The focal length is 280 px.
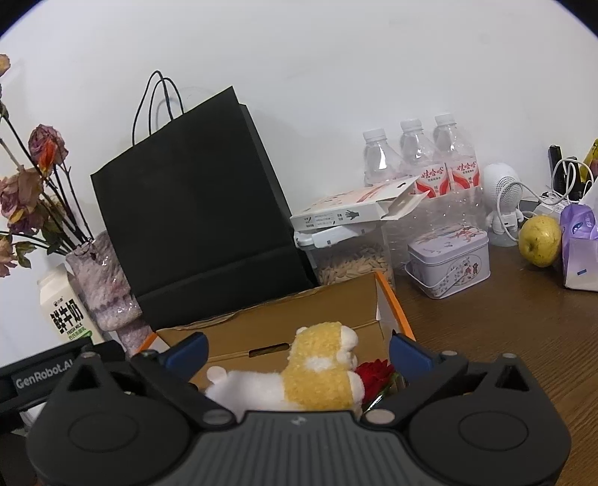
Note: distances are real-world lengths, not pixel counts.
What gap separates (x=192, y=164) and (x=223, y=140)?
4.9 cm

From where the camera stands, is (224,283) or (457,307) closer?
(457,307)

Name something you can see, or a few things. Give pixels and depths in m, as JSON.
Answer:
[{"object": "cardboard box", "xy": [284, 318], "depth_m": 0.342}, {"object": "plush toy", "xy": [318, 374], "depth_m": 0.181}]

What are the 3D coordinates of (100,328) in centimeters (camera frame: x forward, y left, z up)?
(37.3, 33.5, -9.8)

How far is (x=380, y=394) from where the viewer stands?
19.8 centimetres

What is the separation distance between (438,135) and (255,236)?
32.2 centimetres

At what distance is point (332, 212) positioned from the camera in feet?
1.04

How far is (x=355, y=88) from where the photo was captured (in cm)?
35.4

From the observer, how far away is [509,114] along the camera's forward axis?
34.2cm

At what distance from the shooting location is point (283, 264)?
0.34m

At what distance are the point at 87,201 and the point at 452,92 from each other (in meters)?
0.70

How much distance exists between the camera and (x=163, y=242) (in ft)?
1.10

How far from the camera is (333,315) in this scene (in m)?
0.34

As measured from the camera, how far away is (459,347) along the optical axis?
0.796ft

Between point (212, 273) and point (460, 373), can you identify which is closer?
point (460, 373)

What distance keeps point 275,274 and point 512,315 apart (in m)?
0.29

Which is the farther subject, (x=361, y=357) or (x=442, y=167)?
(x=442, y=167)

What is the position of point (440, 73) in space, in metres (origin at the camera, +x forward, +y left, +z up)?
(0.330, -0.234, 0.327)
